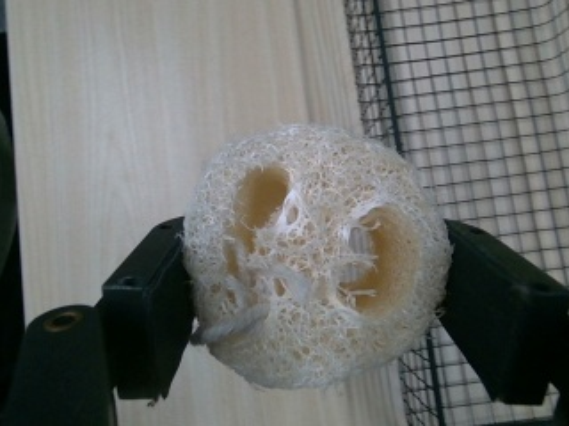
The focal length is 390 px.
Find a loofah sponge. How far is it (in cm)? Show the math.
Position in the image: (317, 252)
Edges: (185, 257), (448, 257)
Span in the image = 448 - 185 = 263 px
True span: about 5.2 cm
Depth = focal length * true span / span in the image = 390 * 5.2 / 263 = 7.7 cm
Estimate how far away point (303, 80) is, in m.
0.273
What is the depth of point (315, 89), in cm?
27.3
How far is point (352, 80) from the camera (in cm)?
27.3
